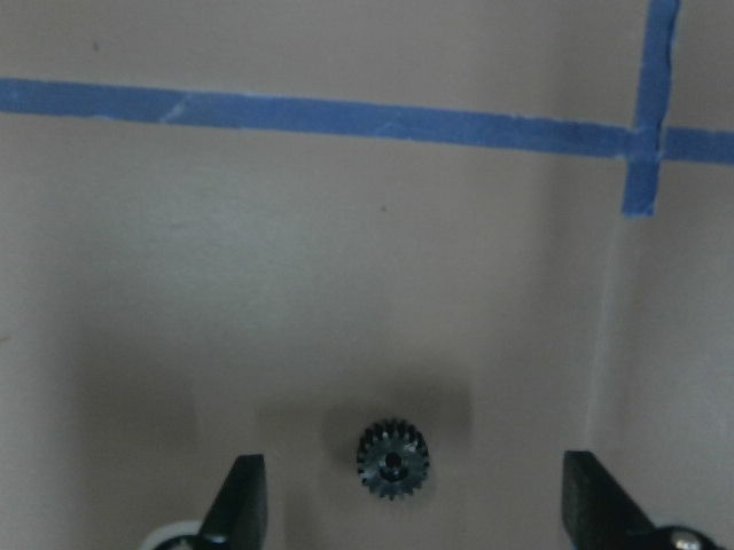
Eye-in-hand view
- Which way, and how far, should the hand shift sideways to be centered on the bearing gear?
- left by 0.005m
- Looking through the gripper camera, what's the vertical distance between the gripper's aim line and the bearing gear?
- up by 0.004m
